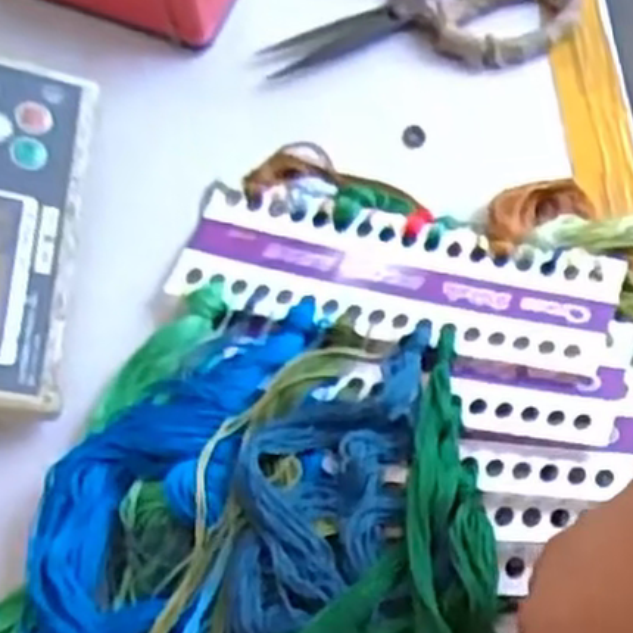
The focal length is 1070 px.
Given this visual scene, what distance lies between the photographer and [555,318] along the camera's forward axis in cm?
55.7

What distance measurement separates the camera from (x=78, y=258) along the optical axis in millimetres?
605

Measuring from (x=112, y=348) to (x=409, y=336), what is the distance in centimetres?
16.5

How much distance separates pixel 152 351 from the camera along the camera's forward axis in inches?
23.31

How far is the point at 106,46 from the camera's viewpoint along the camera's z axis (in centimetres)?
69.8

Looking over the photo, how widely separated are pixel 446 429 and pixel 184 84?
28.2 centimetres

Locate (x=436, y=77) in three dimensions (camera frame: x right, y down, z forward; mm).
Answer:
(76, -149, 671)

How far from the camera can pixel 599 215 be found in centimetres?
61.7

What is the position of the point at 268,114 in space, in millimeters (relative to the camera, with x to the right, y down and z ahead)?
(-28, -123, 669)

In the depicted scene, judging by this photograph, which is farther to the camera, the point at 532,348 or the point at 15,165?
the point at 15,165

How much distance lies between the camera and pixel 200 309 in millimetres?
597

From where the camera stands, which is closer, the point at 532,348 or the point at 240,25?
the point at 532,348

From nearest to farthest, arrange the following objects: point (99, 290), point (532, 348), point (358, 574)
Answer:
point (358, 574)
point (532, 348)
point (99, 290)

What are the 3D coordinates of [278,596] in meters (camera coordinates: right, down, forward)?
(-0.017, 0.129, 0.493)

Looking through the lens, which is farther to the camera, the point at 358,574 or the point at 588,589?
the point at 358,574

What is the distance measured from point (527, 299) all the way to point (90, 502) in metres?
0.249

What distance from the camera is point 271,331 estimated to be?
0.581 meters

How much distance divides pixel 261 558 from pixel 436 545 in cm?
8.2

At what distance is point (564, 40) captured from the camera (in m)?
0.667

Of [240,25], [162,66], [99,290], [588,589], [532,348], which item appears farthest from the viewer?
[240,25]

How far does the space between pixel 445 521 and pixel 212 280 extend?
0.200 meters

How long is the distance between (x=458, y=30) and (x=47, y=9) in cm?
25.8

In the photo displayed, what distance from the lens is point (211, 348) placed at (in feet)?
1.906
